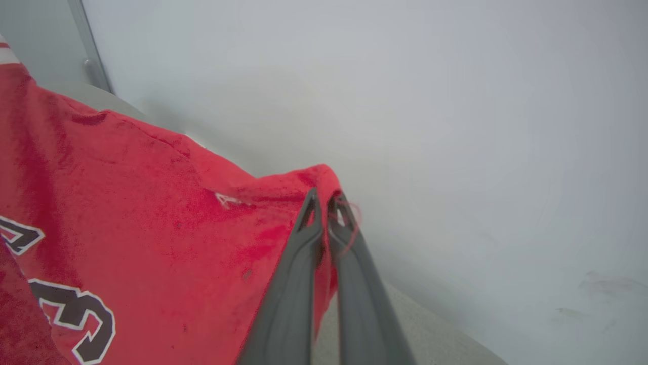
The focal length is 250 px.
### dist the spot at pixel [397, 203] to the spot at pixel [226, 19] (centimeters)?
47.1 cm

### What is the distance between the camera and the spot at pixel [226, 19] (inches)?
17.6 in

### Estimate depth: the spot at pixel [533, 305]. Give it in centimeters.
45.3 cm

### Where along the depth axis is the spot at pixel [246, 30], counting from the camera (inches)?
17.3 in

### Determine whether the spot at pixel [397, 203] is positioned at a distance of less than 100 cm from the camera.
Yes

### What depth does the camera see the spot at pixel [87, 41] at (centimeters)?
72.0 cm

